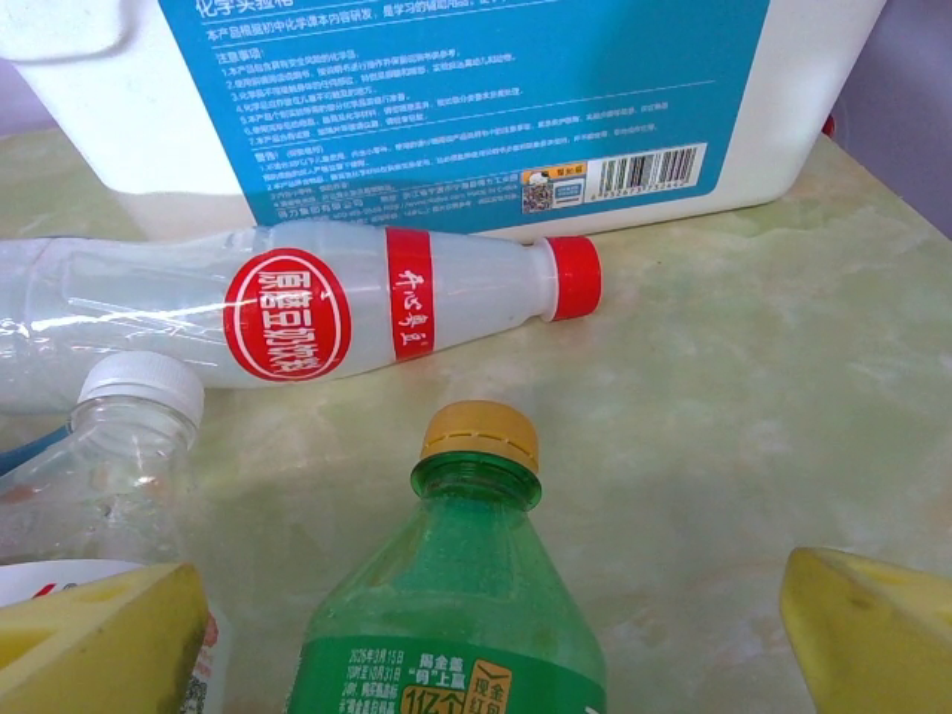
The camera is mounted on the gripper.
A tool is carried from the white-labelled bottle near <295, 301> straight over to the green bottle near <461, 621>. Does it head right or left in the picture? Right
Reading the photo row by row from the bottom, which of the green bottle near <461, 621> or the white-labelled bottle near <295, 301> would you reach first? The green bottle
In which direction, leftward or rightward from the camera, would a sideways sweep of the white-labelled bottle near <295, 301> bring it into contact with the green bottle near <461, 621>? Rightward
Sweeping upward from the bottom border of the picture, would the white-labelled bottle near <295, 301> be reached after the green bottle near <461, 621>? Yes
